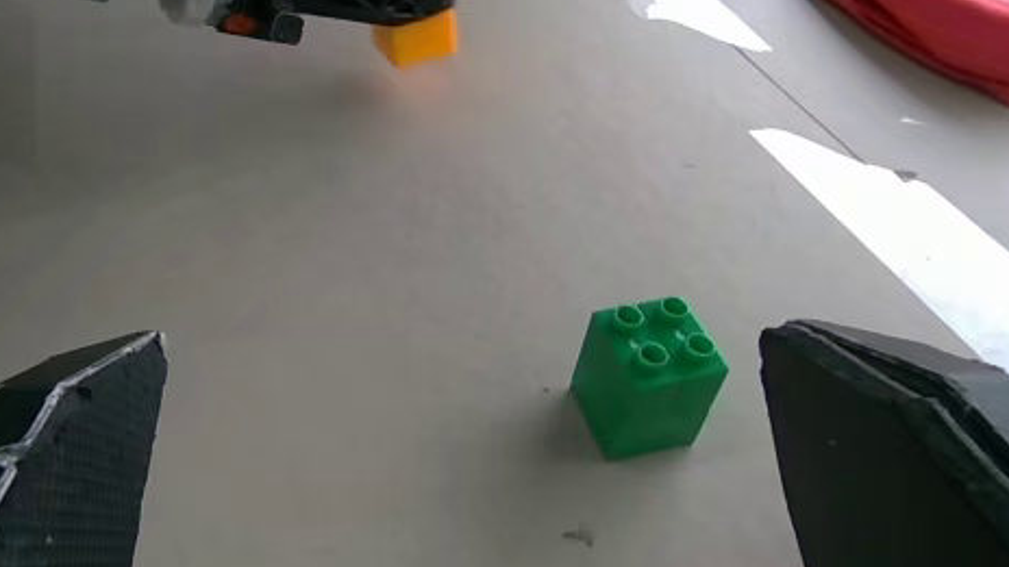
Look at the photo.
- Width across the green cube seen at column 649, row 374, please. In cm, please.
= 4.9
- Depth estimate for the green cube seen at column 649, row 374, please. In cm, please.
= 24.7
